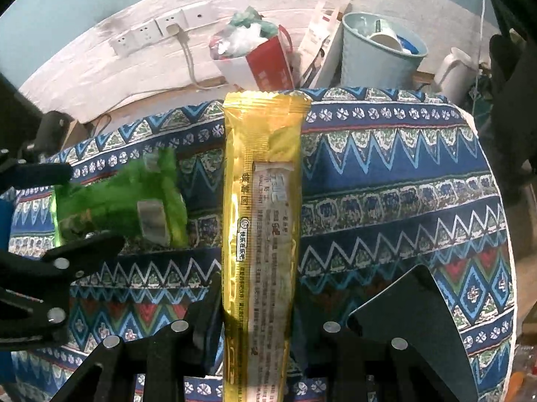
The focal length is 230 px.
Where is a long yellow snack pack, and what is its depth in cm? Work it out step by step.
Position in the image: (262, 247)
Edge pixels: (222, 266), (296, 270)
Span in pixels = √((296 − 222)² + (270 − 266)²) = 74 px
Physical span ≈ 3.1 cm
Depth = focal length × physical span ÷ span in pixels = 230 × 3.1 ÷ 74 = 9.6 cm
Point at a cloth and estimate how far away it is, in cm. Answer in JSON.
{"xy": [396, 209], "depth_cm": 15.4}
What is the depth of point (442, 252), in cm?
13.5
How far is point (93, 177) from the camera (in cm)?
18.6
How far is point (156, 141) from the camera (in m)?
0.182
